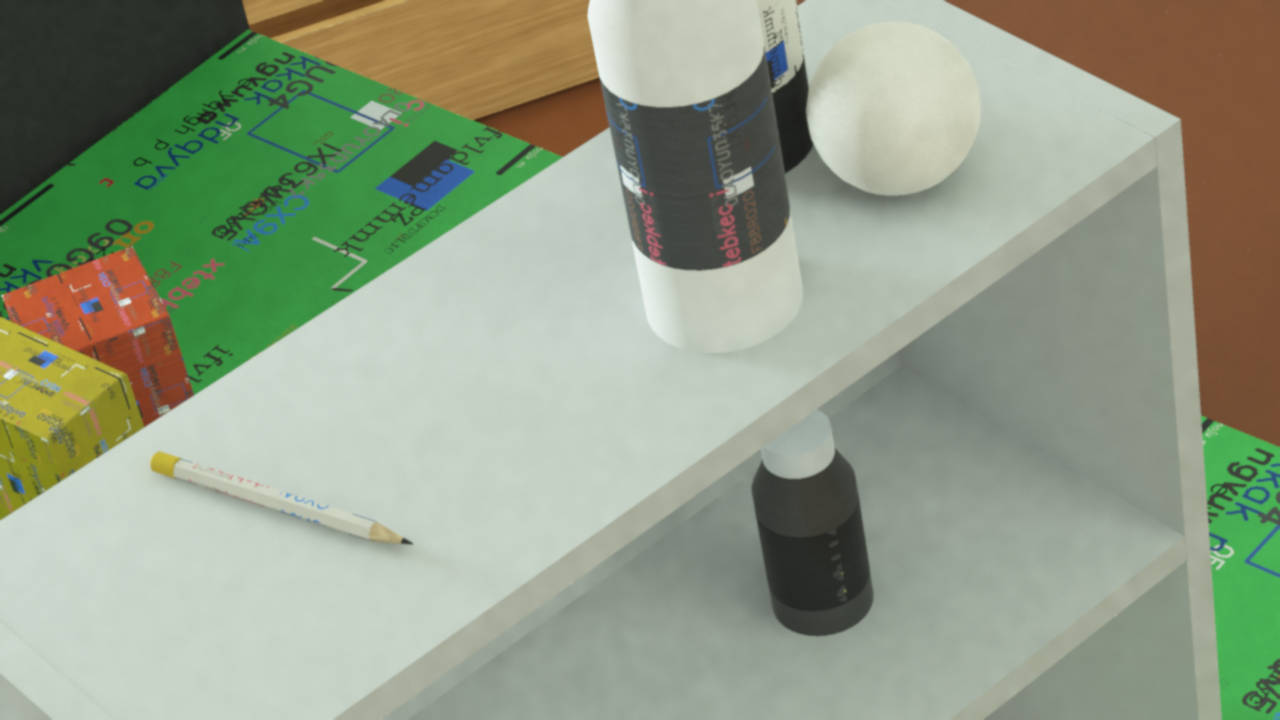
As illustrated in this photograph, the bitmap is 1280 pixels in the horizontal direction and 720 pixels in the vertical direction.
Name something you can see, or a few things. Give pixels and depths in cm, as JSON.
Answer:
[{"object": "bottle", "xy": [812, 531], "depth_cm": 148.5}, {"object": "ball", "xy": [893, 108], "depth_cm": 134.9}]

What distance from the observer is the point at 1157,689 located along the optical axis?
5.325ft

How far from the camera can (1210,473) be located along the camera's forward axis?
1896mm

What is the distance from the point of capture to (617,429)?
4.319 ft

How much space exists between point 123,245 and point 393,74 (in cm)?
113.7

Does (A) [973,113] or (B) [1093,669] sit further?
(B) [1093,669]

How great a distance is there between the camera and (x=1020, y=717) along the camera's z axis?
1739 millimetres

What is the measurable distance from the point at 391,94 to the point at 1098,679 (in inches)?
30.70

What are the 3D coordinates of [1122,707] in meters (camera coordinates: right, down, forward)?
(0.222, 0.160, 1.656)

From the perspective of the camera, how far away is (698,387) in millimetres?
1327

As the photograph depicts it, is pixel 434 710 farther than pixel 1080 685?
No

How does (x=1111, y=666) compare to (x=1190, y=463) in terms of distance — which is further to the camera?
(x=1111, y=666)

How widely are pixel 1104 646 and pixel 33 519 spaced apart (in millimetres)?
540

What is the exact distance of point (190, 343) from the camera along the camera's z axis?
211.1 cm

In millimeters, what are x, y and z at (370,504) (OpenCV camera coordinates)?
(-98, 52, 1306)

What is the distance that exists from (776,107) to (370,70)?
193.3cm

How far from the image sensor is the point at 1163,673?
1611mm

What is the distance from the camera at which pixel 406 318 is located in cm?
138.4
